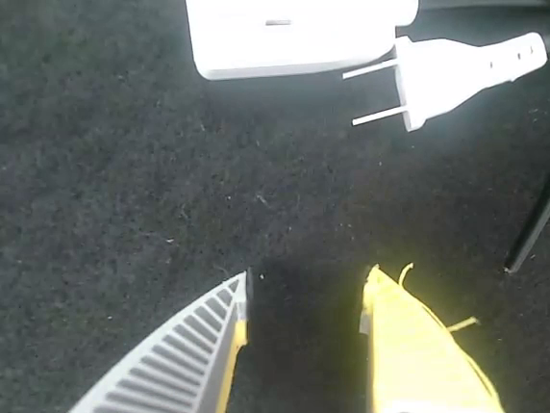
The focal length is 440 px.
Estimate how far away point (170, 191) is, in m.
0.121
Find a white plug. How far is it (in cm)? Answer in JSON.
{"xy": [440, 72], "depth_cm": 11.2}
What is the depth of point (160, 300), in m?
0.127
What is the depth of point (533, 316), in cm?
14.7
